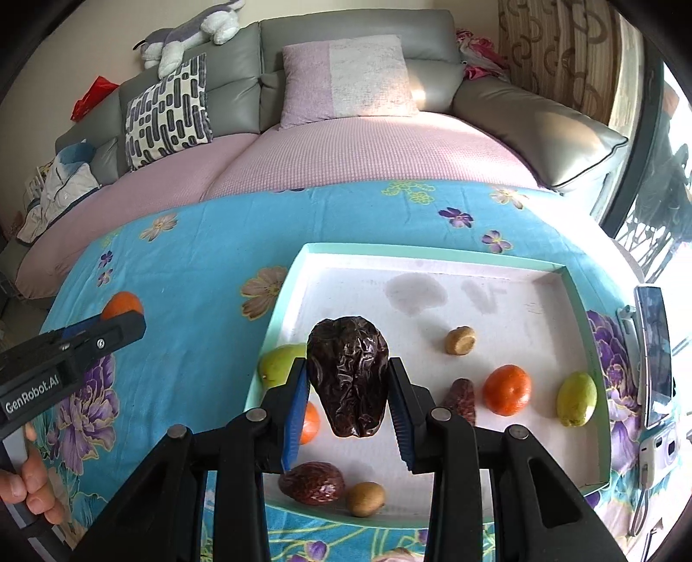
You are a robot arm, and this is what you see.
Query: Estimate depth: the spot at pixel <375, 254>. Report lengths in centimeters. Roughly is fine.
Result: Depth: 26 centimeters.
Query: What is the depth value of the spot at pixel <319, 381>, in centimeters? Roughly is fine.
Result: Somewhere near 11 centimeters.
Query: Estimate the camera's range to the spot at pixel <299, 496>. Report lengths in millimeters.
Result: Its depth is about 129 millimeters.
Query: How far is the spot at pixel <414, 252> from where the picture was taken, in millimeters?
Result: The depth is 252 millimeters.
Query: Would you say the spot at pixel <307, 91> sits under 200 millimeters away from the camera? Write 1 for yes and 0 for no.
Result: 0
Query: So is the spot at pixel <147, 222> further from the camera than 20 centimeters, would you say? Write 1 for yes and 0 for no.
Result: 1
